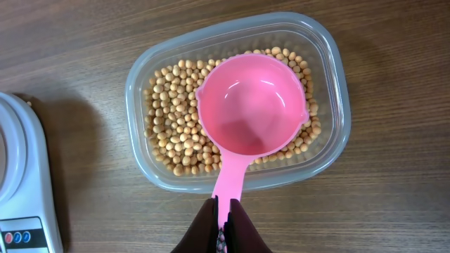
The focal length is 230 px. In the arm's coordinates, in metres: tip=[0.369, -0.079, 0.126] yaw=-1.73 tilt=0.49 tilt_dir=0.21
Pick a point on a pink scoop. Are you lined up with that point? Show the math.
Pink scoop: pixel (254, 115)
Where the gripper would land: (237, 182)
Gap right in the image ≈ 0.009 m
Gap up in the image ≈ 0.045 m
Image right, in the arm's axes = (cos(yaw), sin(yaw)) = (cos(-1.73), sin(-1.73)) = (-0.159, -0.987)
Image up, in the arm's axes = (-sin(yaw), cos(yaw)) = (0.987, -0.159)
Move = gap right × image right + gap up × image up = 0.009 × (-0.159, -0.987) + 0.045 × (0.987, -0.159) = (0.043, -0.016) m
New position = tip + move = (0.369, -0.079) + (0.043, -0.016) = (0.412, -0.095) m
Length of the move = √(0.043² + (-0.016)²) = 0.046 m
Lined up (within 0.02 m)? 0.046 ≥ 0.02, so no
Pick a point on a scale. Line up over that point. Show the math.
Scale: pixel (29, 224)
Where the gripper would land: (237, 182)
Gap right in the image ≈ -0.256 m
Gap up in the image ≈ -0.079 m
Image right, in the arm's axes = (cos(yaw), sin(yaw)) = (cos(-1.73), sin(-1.73)) = (-0.159, -0.987)
Image up, in the arm's axes = (-sin(yaw), cos(yaw)) = (0.987, -0.159)
Move = gap right × image right + gap up × image up = -0.256 × (-0.159, -0.987) + (-0.079) × (0.987, -0.159) = (-0.037, 0.265) m
New position = tip + move = (0.369, -0.079) + (-0.037, 0.265) = (0.332, 0.186) m
Length of the move = √((-0.037)² + 0.265²) = 0.268 m
Lined up before the move (within 0.02 m)? 0.268 ≥ 0.02, so no
